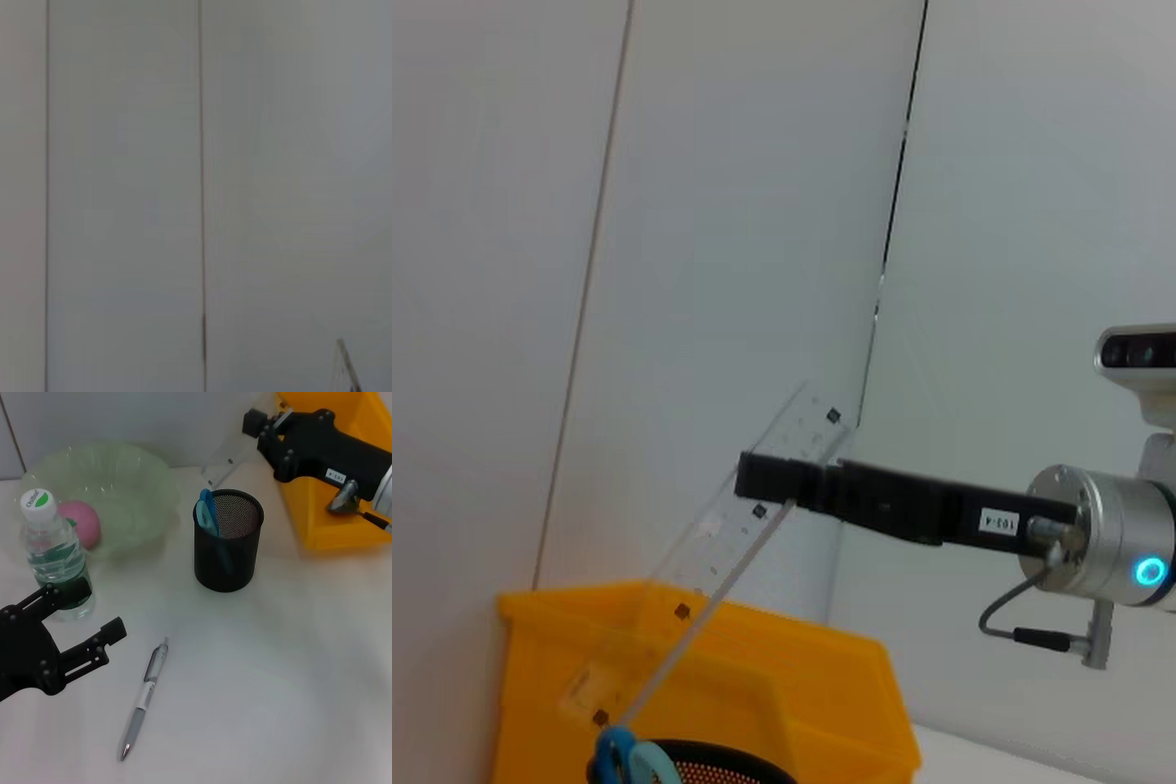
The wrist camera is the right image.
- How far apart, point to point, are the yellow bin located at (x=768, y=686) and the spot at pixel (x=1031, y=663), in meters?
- 0.448 meters
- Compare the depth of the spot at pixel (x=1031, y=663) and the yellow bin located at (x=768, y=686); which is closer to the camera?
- the yellow bin located at (x=768, y=686)
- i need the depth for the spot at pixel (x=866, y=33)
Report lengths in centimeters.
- 87.4 centimeters
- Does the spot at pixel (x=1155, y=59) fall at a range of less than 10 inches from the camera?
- no
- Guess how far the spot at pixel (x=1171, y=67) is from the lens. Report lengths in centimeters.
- 84.9 centimeters
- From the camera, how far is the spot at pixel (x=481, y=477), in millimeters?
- 547 millimeters
